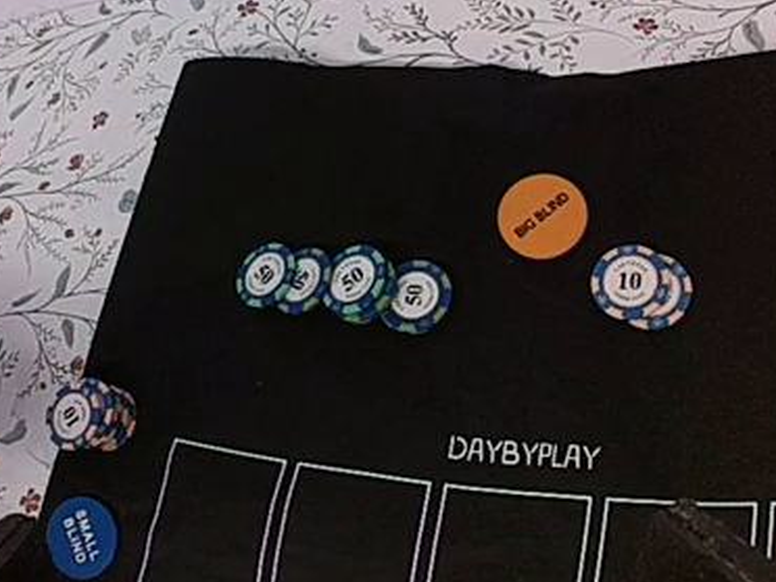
How much is the width of the orange button?
1: 48 mm
2: 85 mm
Answer:
1
How far off is the orange button from whoever took this picture?
1: 529 mm
2: 367 mm
Answer:
2
